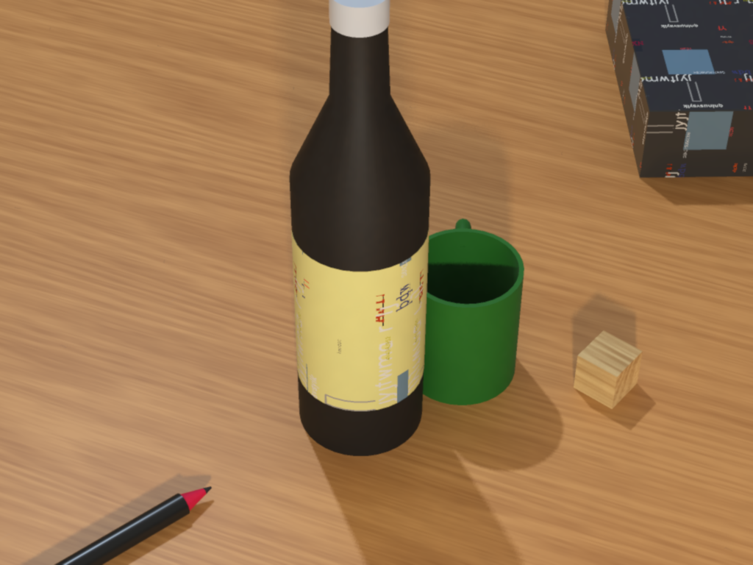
The camera's distance to the mug located at <470, 332> comes out to 36.7 inches.
The distance from the camera to the bottle located at <359, 249> is 32.8 inches.
Between pixel <346, 93> and the cube located at <607, 369>, the one more in the foreground is pixel <346, 93>.
Seen from the camera, pixel <404, 373> lies at a depth of 35.9 inches.
